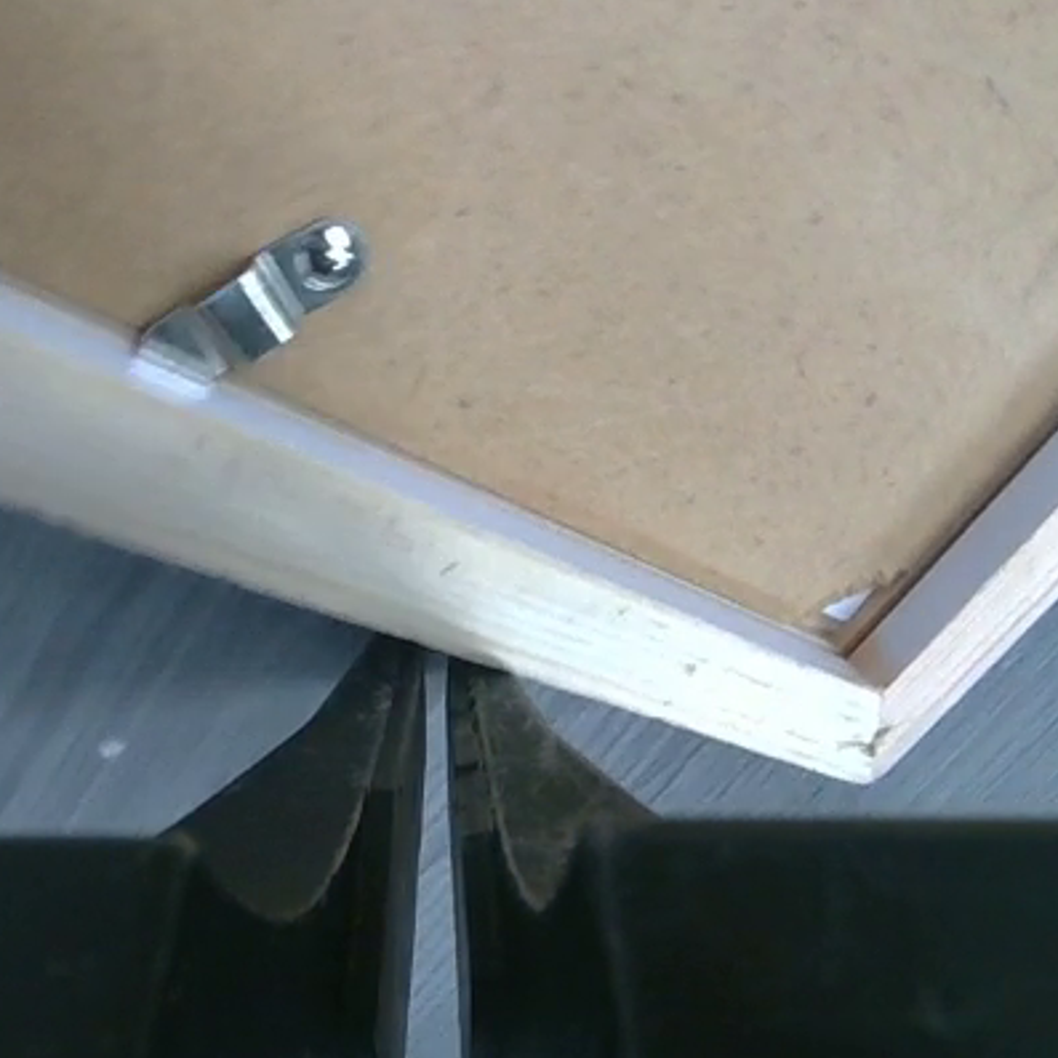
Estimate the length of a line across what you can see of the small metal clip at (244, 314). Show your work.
Real span ≈ 2.3 cm
Endpoints: (168, 365), (362, 238)
Span in the image = √((362 − 168)² + (365 − 238)²) = 232 px
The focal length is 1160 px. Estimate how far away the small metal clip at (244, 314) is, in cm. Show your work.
Depth = focal length × real span / span in the image = 1160 × 2.3 / 232 = 11.5 cm
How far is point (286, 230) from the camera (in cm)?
11.4
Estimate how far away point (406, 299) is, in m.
0.123
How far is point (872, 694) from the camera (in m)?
0.175
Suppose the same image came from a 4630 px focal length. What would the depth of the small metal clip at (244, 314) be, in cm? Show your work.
Depth = focal length × real span / span in the image = 4630 × 2.3 / 232 = 45.9 cm
